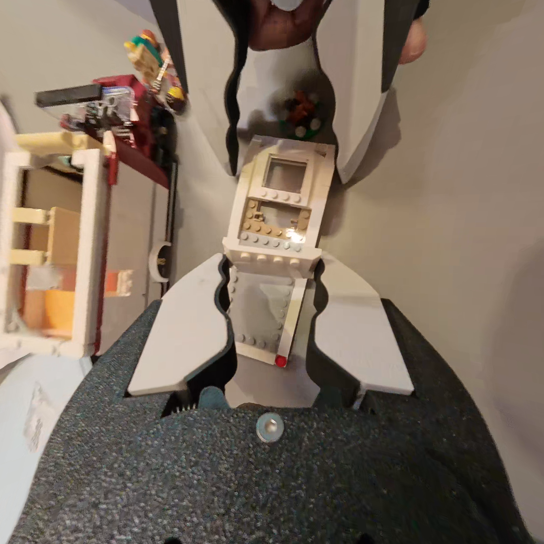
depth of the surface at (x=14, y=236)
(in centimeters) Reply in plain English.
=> The surface at (x=14, y=236) has a depth from the camera of 13.3 centimeters.
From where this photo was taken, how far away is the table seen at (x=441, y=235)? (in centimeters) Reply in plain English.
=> The table seen at (x=441, y=235) lies at roughly 15.1 centimeters from the camera.
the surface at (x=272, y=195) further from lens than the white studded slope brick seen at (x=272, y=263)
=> Yep.
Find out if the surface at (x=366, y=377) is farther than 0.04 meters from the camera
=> Yep.
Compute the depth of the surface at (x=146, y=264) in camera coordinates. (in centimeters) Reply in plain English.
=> In camera coordinates, the surface at (x=146, y=264) has a depth of 16.2 centimeters.
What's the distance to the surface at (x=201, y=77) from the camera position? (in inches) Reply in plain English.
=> The distance from the camera to the surface at (x=201, y=77) is 4.6 inches.
